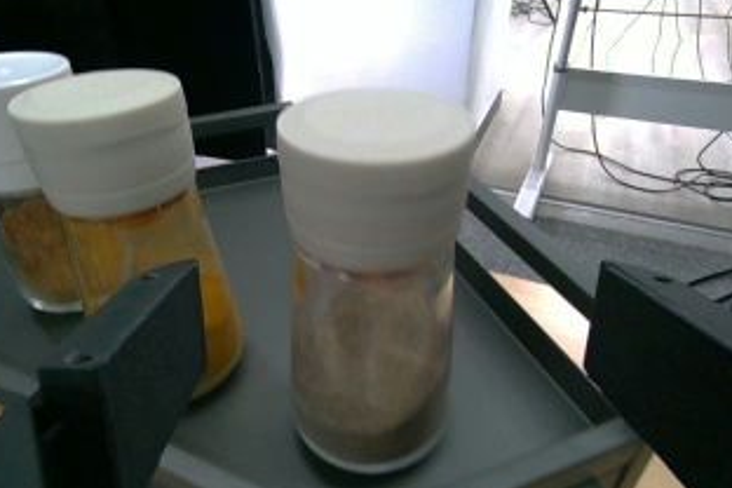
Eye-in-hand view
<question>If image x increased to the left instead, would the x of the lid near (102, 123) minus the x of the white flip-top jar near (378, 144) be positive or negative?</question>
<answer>Positive.</answer>
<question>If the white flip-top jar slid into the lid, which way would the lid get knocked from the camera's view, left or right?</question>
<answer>Left.</answer>
